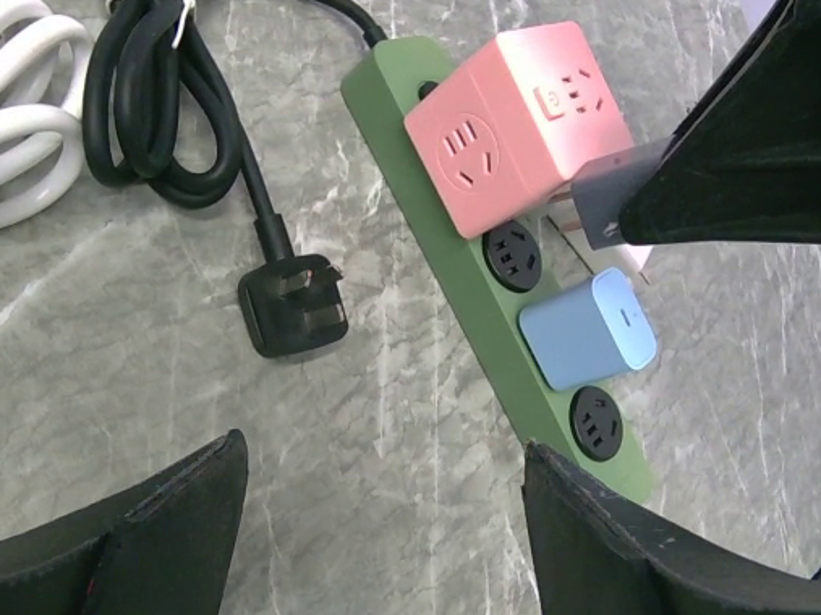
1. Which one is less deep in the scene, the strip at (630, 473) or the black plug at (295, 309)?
black plug
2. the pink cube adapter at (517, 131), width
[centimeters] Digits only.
8.1
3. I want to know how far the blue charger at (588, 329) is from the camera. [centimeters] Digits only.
26.0
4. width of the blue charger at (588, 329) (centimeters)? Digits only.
5.0
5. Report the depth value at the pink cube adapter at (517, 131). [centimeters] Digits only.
23.5
